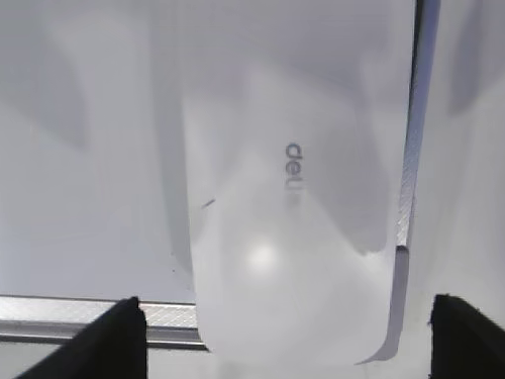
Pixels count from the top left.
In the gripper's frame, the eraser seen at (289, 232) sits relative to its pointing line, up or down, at 3 millimeters up.
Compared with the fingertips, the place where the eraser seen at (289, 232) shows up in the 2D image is higher.
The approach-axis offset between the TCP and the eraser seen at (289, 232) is 47 millimeters.
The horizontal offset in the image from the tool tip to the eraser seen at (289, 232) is 2 millimeters right.
